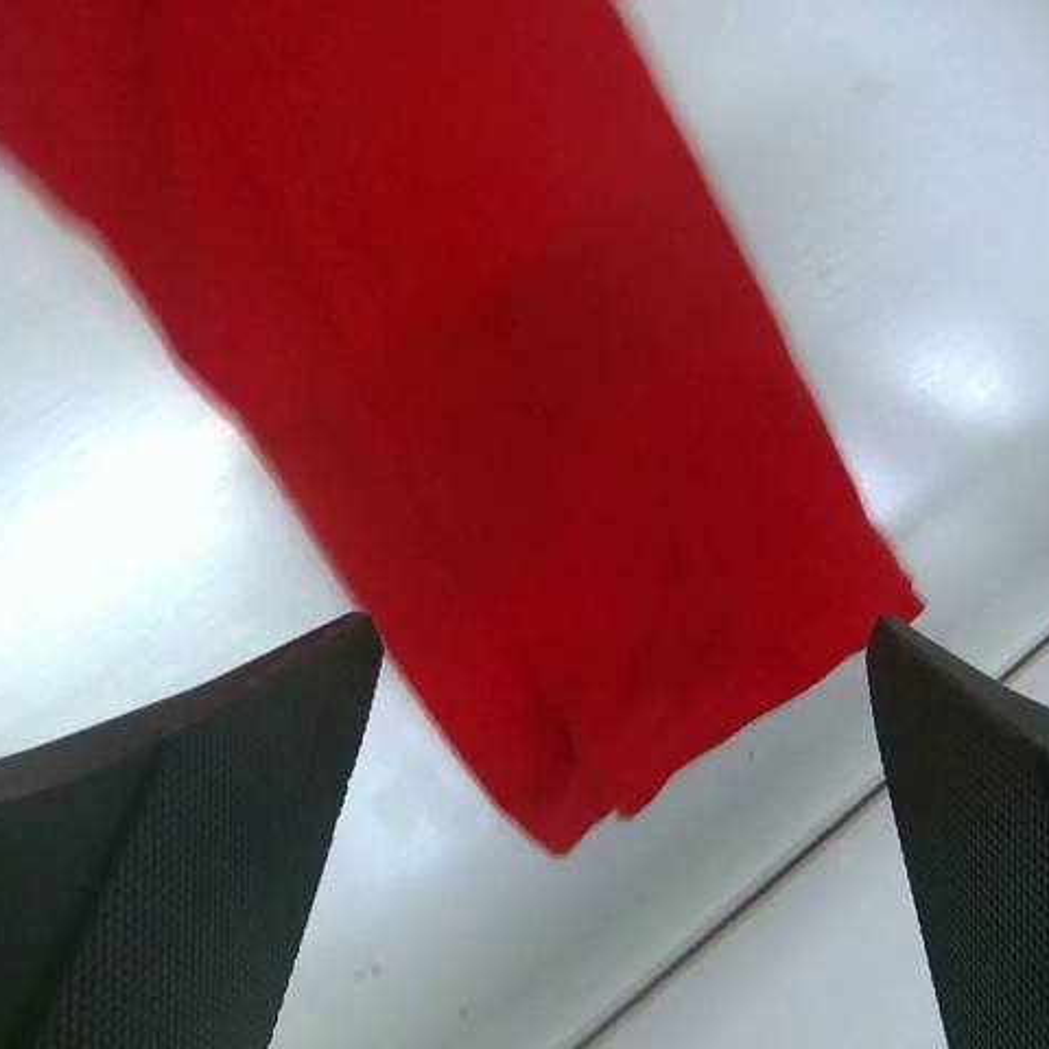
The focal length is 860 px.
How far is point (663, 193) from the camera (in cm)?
28.3
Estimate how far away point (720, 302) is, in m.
0.297
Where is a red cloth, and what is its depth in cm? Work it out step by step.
Position in the image: (420, 230)
Edge pixels: (257, 445), (672, 124)
Span in pixels = sqrt((672 - 257)**2 + (445 - 124)**2) = 525 px
Real span ~ 16.7 cm
Distance from the camera = focal length * real span / span in pixels = 860 * 16.7 / 525 = 27.4 cm
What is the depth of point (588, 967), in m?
0.325
